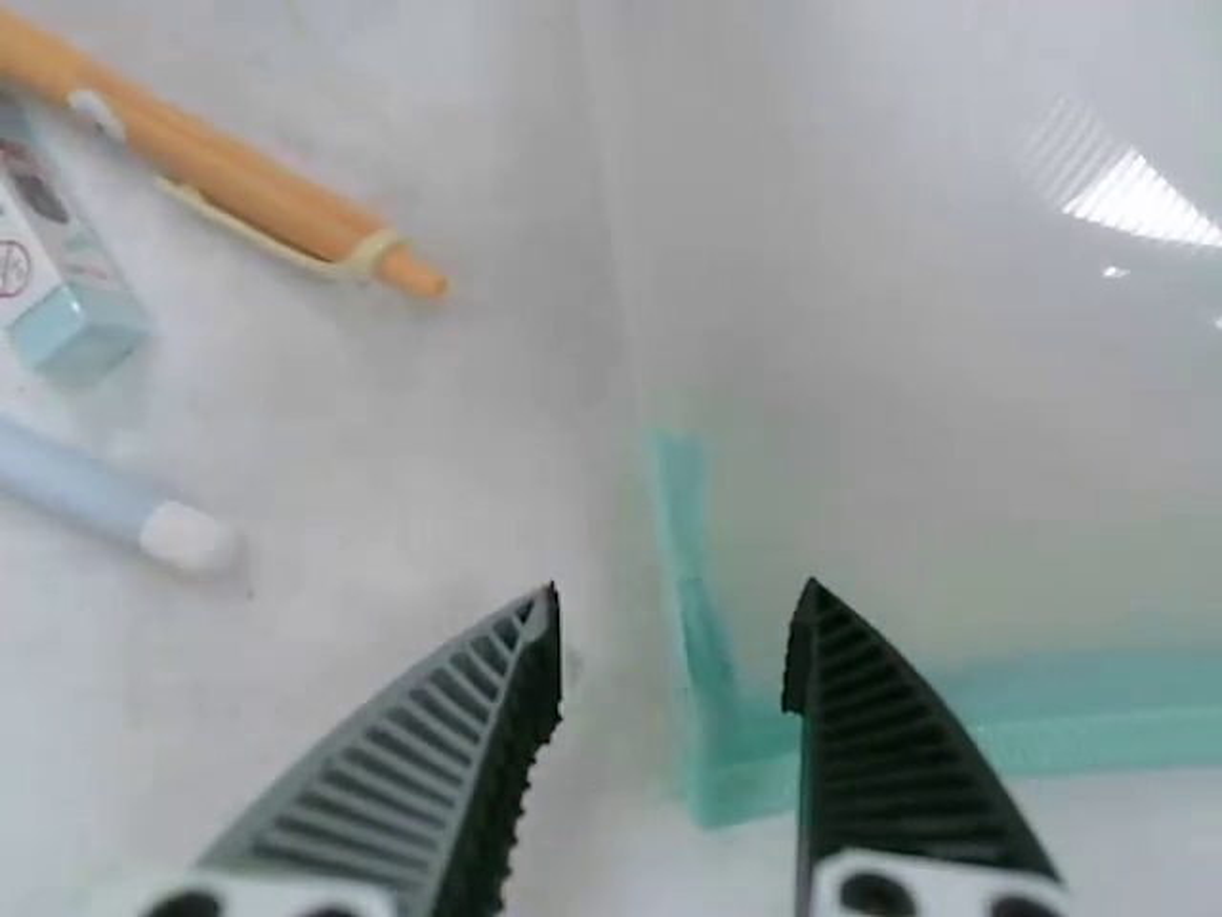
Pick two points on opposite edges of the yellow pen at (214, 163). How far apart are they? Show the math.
Physical size: about 1.5 cm
Opposite edges: (191, 205), (230, 136)
Size in pixels = sqrt((230 - 191)^2 + (205 - 136)^2) = 79 px
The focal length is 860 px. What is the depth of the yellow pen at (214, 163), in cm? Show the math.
Depth = focal length * physical size / size in pixels = 860 * 1.5 / 79 = 16.3 cm
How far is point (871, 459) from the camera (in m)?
0.154
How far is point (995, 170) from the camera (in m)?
0.149
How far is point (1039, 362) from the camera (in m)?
0.151
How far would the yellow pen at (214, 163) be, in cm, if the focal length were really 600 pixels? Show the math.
Depth = focal length * physical size / size in pixels = 600 * 1.5 / 79 = 11.4 cm
